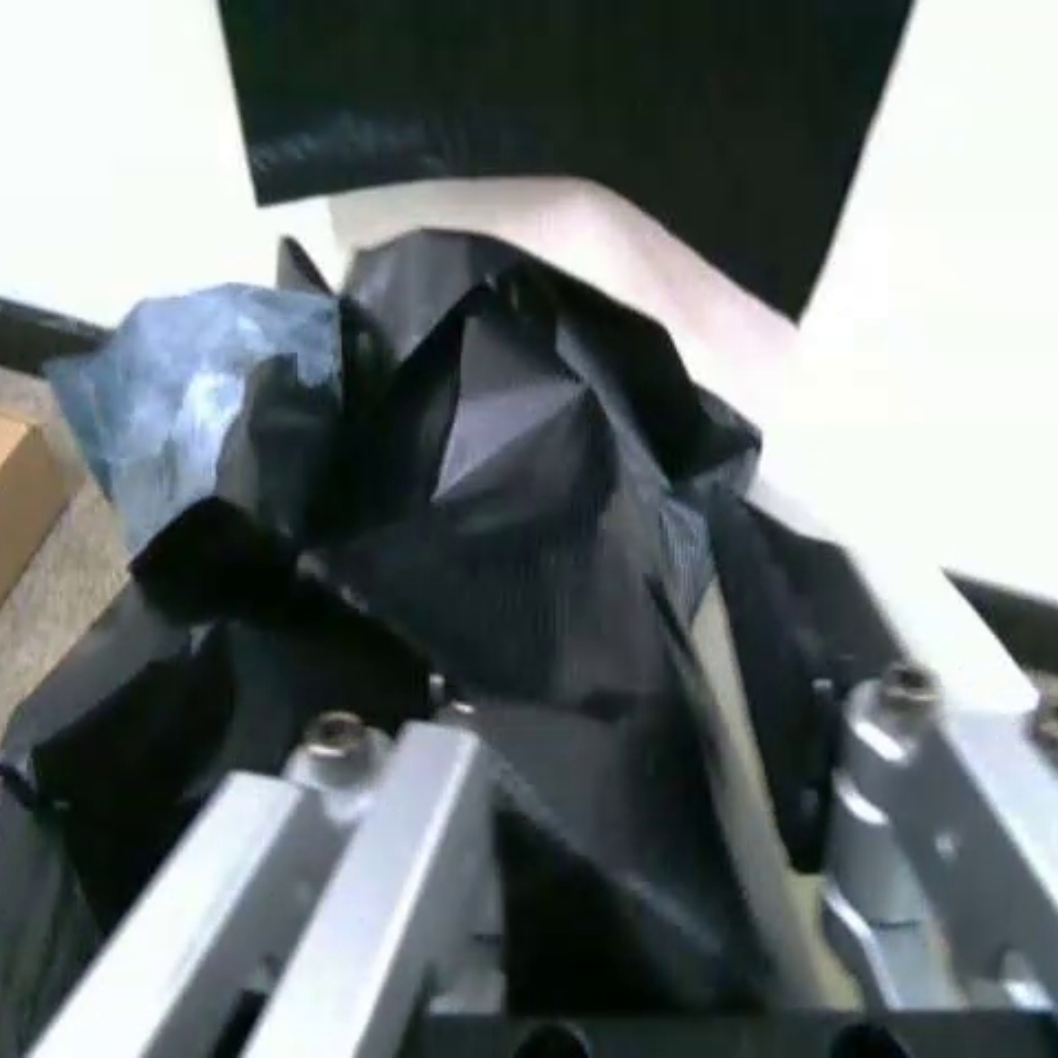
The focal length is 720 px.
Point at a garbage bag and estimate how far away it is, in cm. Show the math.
Location: (719, 115)
Opposite edges: (250, 158), (856, 158)
Span in pixels = 856 − 250 = 606 px
True span ≈ 28.7 cm
Depth = focal length × true span ÷ span in pixels = 720 × 28.7 ÷ 606 = 34.1 cm
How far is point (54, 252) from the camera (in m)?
0.539
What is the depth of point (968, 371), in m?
0.401
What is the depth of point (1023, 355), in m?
0.387
